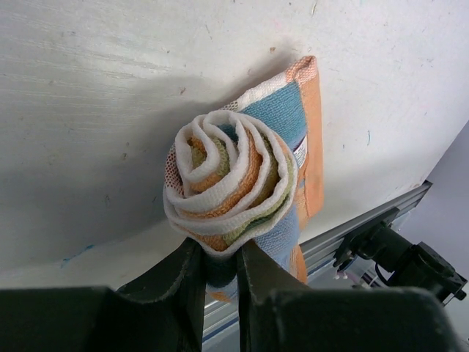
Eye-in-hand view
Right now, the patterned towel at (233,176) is 5.3cm from the gripper tips.
